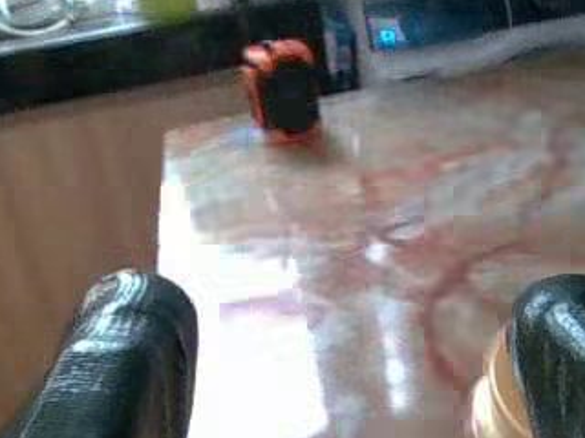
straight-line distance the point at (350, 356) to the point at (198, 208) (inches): 10
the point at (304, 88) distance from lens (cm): 64
